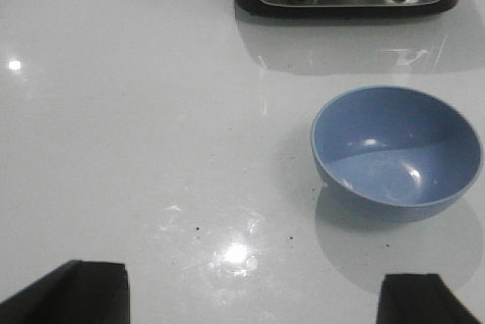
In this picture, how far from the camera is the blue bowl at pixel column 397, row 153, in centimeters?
46
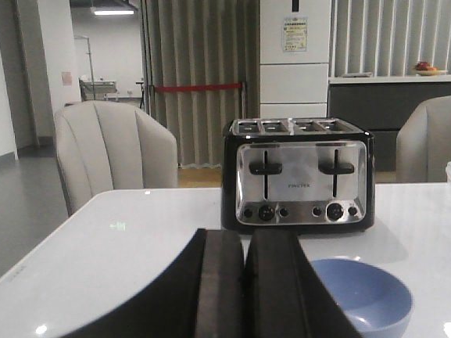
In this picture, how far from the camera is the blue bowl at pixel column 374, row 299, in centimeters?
44
